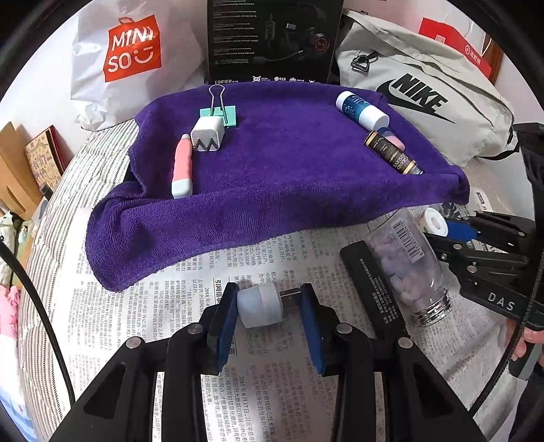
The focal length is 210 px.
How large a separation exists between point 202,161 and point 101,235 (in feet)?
0.373

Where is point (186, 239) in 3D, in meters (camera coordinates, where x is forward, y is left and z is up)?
(0.127, 0.053, -0.002)

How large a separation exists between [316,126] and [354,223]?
0.141 metres

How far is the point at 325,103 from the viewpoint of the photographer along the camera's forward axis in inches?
10.13

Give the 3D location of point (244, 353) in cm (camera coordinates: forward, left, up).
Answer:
(10.8, 1.4, -6.8)

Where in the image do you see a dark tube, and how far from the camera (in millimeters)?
(393, 153), 190 millimeters

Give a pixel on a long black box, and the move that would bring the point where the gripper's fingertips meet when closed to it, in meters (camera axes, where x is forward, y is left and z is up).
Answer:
(371, 289), offset (-0.007, -0.067, 0.000)

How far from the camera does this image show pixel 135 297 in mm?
118

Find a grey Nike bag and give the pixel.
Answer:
[425,92]

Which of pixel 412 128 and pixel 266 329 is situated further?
pixel 412 128

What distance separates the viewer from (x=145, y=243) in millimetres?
117

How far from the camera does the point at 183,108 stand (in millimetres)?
214

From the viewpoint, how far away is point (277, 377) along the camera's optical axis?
100mm

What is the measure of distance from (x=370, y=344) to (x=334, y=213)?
0.324 feet

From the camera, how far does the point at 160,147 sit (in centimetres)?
17.3

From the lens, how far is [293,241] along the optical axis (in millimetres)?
148

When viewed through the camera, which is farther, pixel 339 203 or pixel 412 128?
pixel 412 128

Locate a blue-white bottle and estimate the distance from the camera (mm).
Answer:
(362, 109), 216 mm

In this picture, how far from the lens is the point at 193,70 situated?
24.0cm

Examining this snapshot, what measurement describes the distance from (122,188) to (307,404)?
0.182 m

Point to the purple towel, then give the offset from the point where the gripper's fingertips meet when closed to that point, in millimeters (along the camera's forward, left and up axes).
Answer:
(289, 190), offset (-7, -13, 62)

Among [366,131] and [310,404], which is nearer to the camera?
[310,404]

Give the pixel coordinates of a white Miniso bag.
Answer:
[133, 51]
